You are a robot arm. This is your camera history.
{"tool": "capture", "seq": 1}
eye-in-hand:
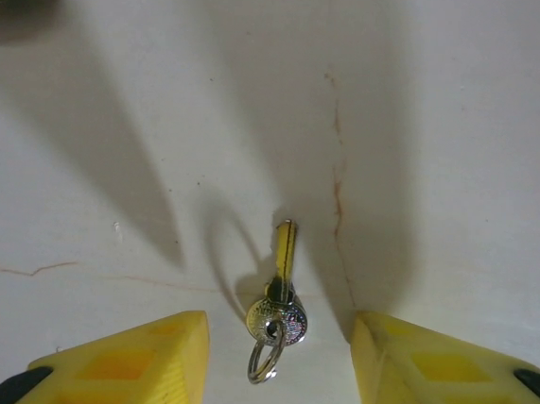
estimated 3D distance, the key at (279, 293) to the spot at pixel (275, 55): 5.6 centimeters.
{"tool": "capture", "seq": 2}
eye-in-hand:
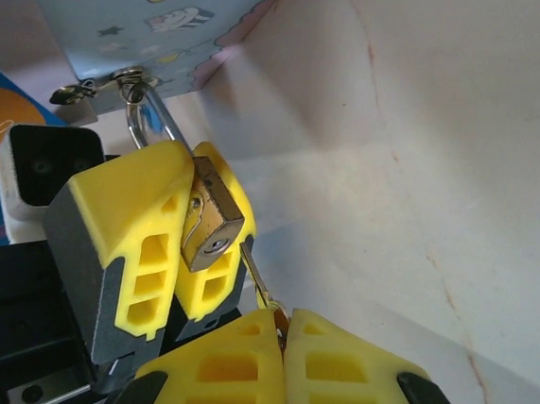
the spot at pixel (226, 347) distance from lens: 7.3 centimeters.
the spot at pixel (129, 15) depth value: 8.6 centimeters.
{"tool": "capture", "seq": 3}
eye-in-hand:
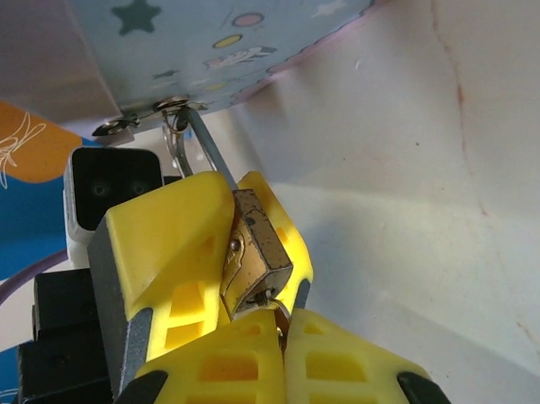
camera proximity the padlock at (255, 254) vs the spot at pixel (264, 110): The padlock at (255, 254).
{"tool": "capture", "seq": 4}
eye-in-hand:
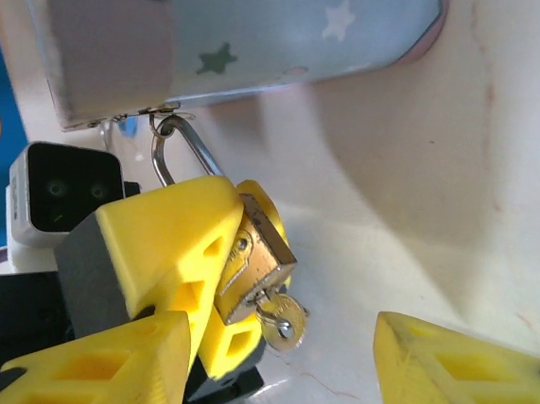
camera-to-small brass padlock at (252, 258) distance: 10.0 centimeters.
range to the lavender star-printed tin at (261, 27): 6.0 centimeters.
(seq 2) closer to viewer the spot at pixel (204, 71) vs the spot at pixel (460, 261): The spot at pixel (460, 261).
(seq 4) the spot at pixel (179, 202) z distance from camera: 10.0 centimeters.
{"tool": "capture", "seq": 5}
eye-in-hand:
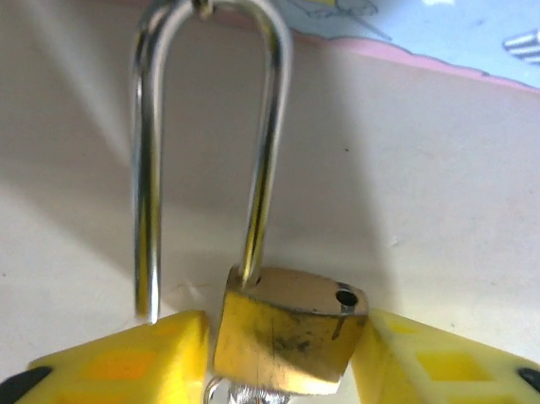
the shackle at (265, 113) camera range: 7.9 centimeters.
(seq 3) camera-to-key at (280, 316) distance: 8.7 centimeters.
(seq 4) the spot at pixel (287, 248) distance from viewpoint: 10.0 centimeters.
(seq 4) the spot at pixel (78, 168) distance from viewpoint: 16.8 centimeters.
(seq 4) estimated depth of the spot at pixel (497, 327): 8.4 centimeters.
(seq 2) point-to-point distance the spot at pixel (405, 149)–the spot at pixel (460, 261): 2.6 centimeters.
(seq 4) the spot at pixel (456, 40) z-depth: 7.5 centimeters.
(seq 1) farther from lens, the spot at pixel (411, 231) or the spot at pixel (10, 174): The spot at pixel (10, 174).
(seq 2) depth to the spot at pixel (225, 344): 7.4 centimeters.
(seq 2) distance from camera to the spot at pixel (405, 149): 7.9 centimeters.
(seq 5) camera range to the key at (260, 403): 9.5 centimeters.
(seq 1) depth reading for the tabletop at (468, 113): 7.5 centimeters.
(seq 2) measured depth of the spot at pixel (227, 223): 10.8 centimeters.
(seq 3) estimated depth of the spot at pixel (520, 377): 7.8 centimeters.
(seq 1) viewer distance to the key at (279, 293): 9.2 centimeters.
